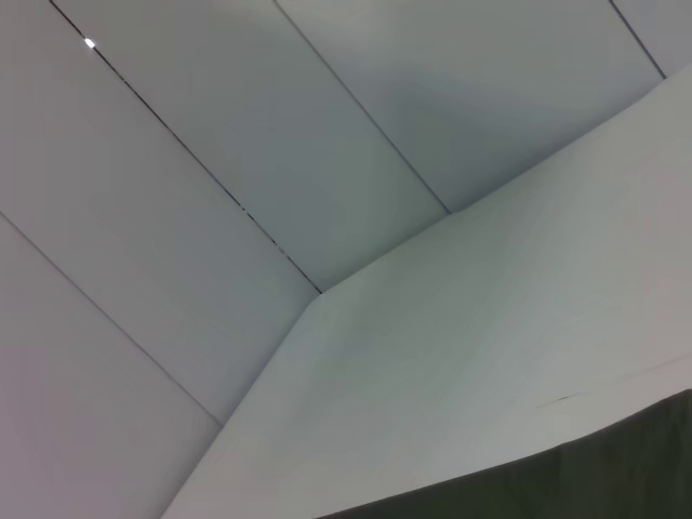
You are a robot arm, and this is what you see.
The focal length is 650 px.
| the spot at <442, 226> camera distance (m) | 1.151 |
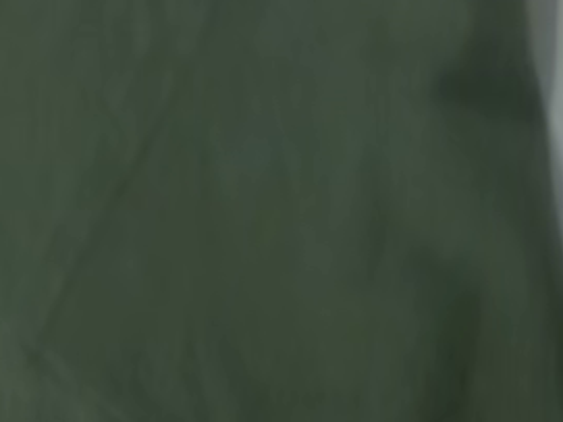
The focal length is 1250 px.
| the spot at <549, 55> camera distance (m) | 0.254 |
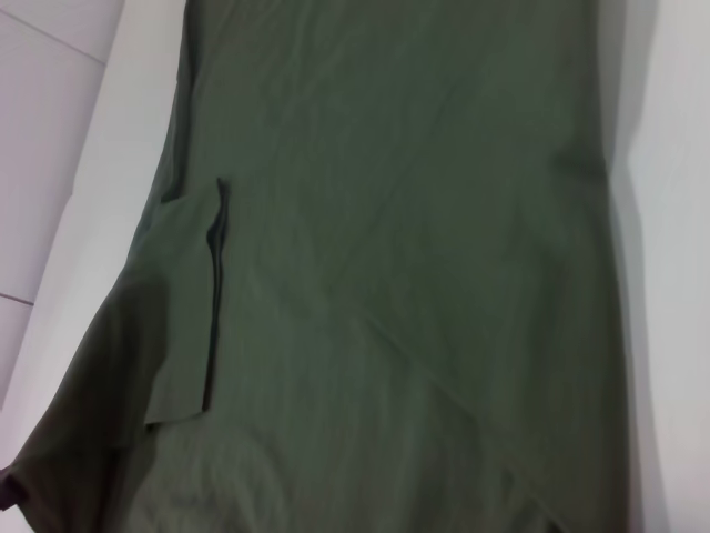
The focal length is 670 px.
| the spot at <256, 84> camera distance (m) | 0.533 |
